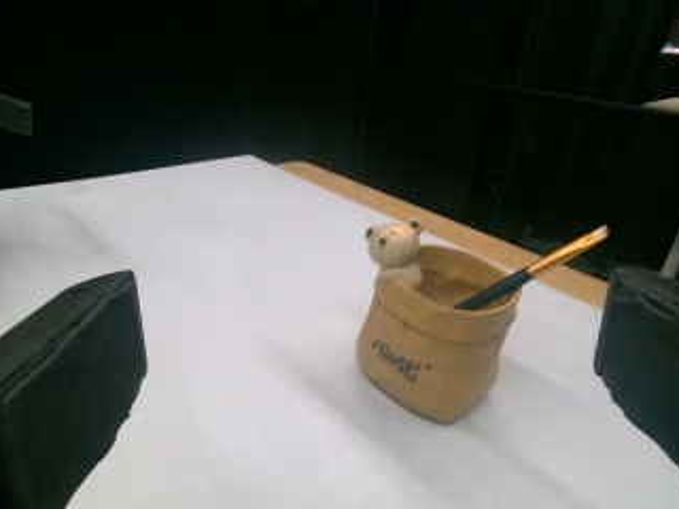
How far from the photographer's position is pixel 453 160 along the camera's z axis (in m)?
1.62

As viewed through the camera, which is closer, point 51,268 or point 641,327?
point 641,327

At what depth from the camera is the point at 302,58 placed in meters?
1.45

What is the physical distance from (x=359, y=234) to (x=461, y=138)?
1214 mm

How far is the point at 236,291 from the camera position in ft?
1.23

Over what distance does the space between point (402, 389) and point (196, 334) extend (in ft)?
0.49

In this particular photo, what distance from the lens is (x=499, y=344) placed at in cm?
25.4

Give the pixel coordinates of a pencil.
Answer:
(531, 270)

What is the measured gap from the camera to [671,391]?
0.07 m

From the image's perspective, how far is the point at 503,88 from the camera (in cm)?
117.0

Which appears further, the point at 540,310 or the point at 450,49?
the point at 450,49

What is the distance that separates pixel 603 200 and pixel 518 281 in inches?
71.96

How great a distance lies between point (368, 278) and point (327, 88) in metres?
1.28

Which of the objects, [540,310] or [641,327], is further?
[540,310]

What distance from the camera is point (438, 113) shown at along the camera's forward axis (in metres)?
1.55

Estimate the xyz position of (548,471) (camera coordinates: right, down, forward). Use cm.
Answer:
(10.8, 11.3, 24.2)

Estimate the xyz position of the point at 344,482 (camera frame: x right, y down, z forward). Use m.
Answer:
(0.002, 0.112, 0.226)

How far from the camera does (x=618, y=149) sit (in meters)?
1.71
